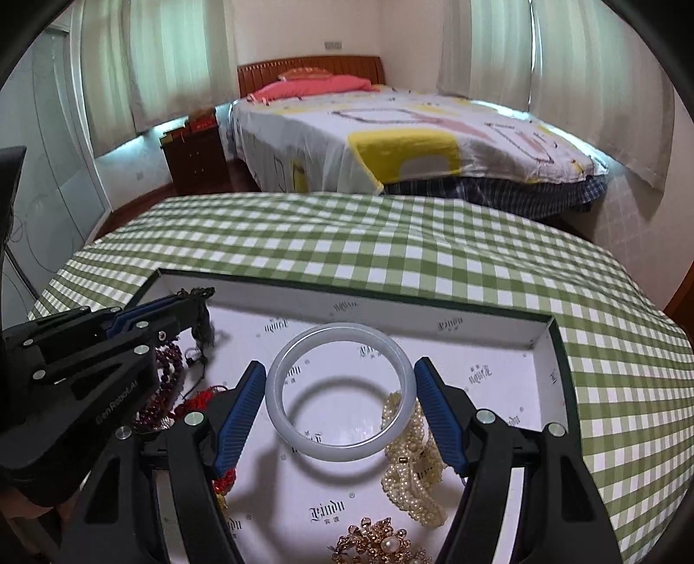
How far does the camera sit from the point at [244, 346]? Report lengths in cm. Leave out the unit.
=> 18.5
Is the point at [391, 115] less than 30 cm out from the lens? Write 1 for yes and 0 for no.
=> 0
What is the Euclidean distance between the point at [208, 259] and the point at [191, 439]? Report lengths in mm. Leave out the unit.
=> 244
